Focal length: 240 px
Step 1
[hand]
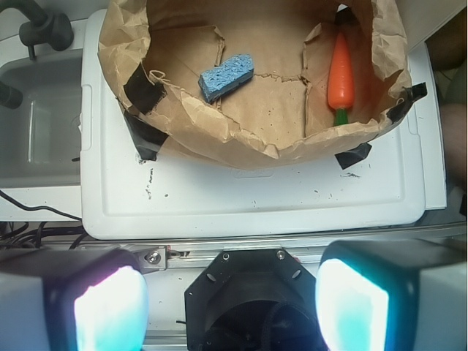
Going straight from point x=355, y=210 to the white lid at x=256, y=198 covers 11.6cm.
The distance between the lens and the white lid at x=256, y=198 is 27.6cm.
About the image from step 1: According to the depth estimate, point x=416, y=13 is 23.5cm from the camera.
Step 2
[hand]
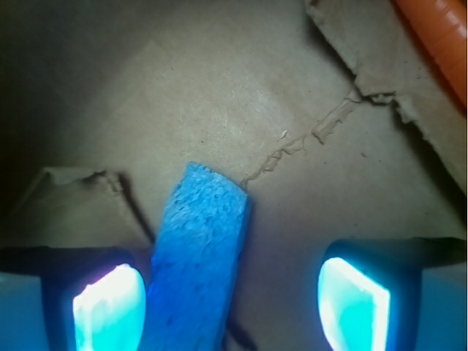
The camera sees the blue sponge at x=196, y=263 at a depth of 7.2cm.
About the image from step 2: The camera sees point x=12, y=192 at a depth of 9.4cm.
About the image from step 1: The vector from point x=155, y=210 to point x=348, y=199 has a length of 22.3cm.
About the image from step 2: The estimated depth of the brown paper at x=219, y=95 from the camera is 9.6cm.
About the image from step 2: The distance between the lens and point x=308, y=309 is 9.4cm.
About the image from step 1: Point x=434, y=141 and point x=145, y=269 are 38.2cm apart.
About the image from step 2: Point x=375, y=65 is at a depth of 8.8cm.
